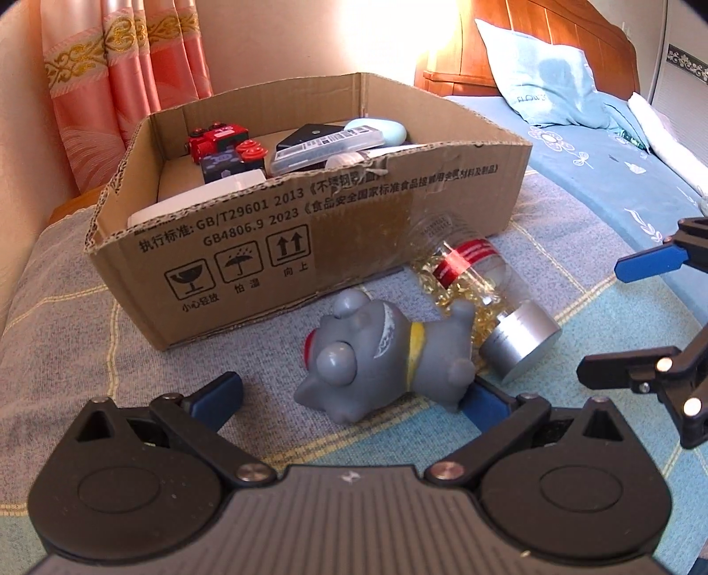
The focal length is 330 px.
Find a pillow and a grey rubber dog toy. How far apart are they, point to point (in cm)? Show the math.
Pillow: pixel (547, 82), depth ≈ 80.1 cm
Grey rubber dog toy: pixel (367, 356), depth ≈ 11.4 cm
Difference in the image plane ≈ 101.0 cm
Depth difference = 80.1 − 11.4 = 68.7 cm
Straight-line distance = √(difference in the image plane² + depth difference²) = √(101.0² + 68.7²) = 122.2 cm
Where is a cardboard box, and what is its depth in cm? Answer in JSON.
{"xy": [237, 258], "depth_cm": 13.9}
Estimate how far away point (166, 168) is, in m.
0.28
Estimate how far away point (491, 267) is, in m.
0.14
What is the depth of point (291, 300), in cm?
17.5
